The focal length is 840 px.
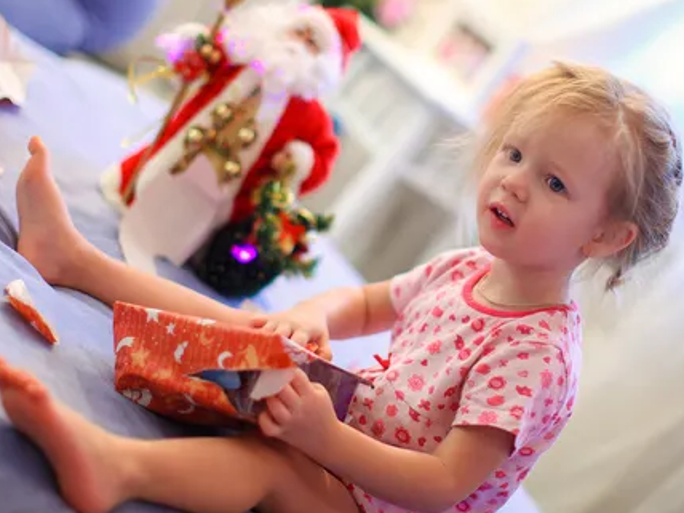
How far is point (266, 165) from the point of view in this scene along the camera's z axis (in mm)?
1241

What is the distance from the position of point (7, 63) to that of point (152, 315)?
656 millimetres

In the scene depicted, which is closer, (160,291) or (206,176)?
(160,291)

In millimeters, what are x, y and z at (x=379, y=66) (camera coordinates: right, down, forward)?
(103, -518, 2294)

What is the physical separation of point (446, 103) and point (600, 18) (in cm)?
42

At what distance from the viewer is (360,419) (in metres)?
0.86

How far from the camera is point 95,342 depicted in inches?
31.1

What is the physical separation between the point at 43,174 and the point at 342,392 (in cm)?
38

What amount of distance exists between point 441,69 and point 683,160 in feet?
5.25

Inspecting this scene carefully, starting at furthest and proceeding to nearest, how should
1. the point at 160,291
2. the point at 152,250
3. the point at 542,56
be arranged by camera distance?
the point at 542,56, the point at 152,250, the point at 160,291

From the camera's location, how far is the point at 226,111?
1193 mm

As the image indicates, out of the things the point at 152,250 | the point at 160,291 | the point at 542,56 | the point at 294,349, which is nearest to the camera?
the point at 294,349

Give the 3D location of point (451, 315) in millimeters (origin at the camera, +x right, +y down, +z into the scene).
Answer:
(115, 62, 874)

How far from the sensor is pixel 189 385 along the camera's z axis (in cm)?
72

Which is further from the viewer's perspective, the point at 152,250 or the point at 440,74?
the point at 440,74

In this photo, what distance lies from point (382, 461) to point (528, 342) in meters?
0.17

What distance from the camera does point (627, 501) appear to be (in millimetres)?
1432

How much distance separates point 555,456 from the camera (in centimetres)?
157

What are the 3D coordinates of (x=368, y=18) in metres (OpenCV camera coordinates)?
(0.08, -0.69, 2.46)

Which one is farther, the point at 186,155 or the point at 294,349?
the point at 186,155

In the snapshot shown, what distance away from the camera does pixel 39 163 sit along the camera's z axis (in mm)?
879

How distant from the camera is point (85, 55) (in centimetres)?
209

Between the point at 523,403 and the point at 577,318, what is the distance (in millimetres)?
156
